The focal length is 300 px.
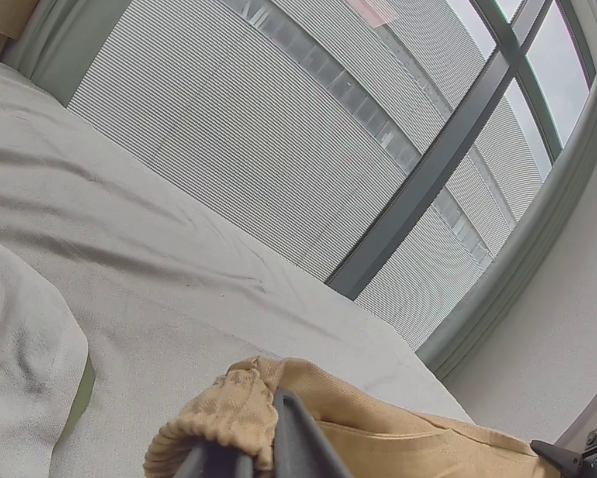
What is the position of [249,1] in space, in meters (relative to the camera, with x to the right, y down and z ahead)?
(-0.146, -0.832, 0.879)

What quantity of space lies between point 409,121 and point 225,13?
0.883 metres

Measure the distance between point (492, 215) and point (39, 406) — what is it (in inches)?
74.60

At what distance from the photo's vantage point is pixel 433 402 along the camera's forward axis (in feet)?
2.578

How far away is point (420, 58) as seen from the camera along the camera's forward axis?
1191 mm

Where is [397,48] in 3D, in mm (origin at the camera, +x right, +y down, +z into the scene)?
(438, -793, 1136)

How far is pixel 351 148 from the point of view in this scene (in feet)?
4.003

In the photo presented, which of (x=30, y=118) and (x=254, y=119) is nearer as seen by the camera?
(x=30, y=118)

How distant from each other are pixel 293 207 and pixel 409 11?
0.999 m

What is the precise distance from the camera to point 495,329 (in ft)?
5.654

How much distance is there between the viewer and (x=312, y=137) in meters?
1.139

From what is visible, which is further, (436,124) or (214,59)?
(436,124)

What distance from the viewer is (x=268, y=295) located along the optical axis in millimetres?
620

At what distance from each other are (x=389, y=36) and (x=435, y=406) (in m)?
1.338

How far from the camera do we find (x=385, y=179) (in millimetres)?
1347

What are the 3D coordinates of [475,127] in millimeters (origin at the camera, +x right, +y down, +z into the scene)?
(845, -511, 1291)

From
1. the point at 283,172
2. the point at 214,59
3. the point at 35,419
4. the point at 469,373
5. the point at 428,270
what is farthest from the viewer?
the point at 469,373

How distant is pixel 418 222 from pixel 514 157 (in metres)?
0.769

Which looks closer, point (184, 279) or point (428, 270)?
point (184, 279)

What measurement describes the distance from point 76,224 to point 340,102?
1.067 m

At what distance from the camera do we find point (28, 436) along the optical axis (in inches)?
4.15

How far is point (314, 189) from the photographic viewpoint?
4.002 feet

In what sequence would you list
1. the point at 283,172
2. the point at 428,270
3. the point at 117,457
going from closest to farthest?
1. the point at 117,457
2. the point at 283,172
3. the point at 428,270
